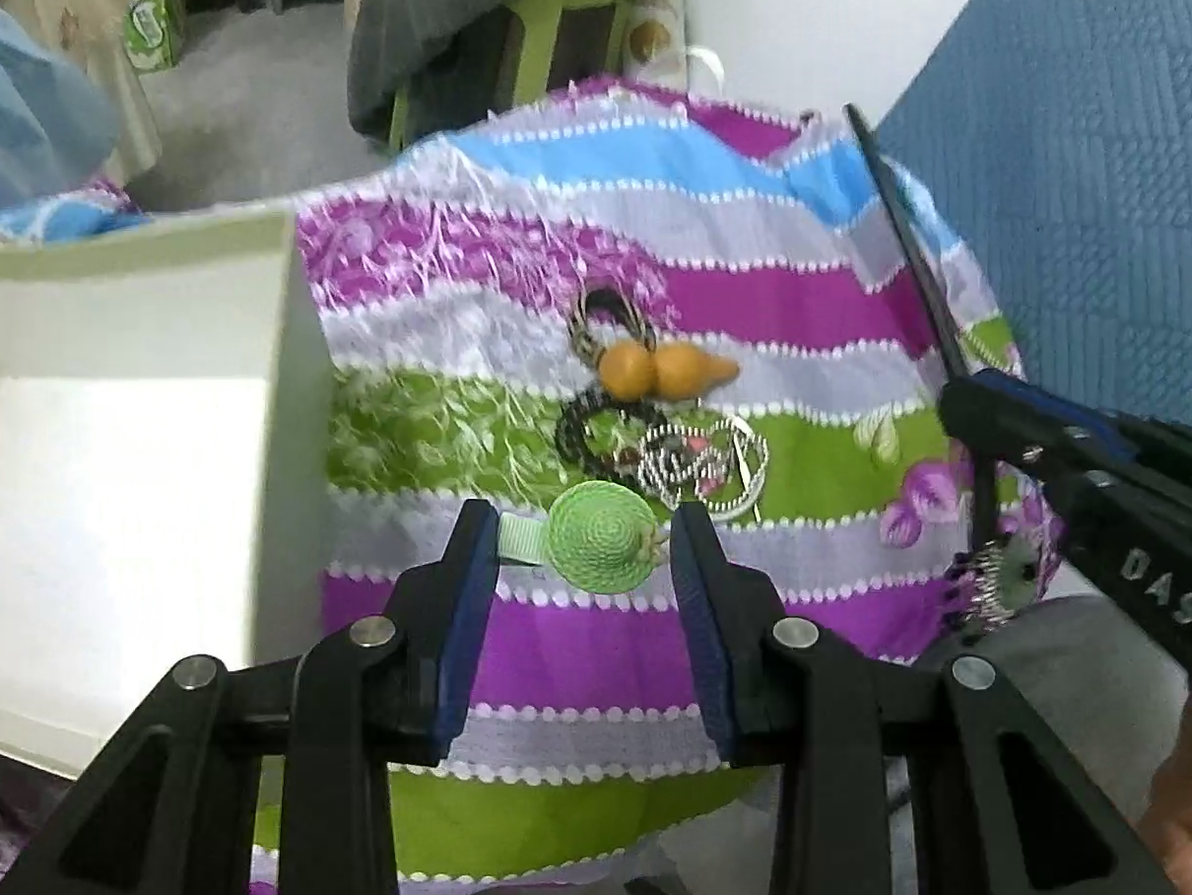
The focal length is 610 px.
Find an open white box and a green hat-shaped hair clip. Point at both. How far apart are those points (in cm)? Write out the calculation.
Open white box: at (282, 327), depth ~ 16.0 cm
Green hat-shaped hair clip: at (597, 536), depth ~ 11.9 cm
Difference in the image plane ~ 10.0 cm
Depth difference = 16.0 - 11.9 = 4.1 cm
Straight-line distance = sqrt(difference in the image plane**2 + depth difference**2) = sqrt(10.0**2 + 4.1**2) = 10.8 cm
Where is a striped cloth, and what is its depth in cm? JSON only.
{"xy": [794, 308], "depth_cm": 37.1}
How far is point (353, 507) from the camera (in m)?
0.237
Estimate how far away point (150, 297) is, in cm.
18.8
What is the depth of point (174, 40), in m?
1.017
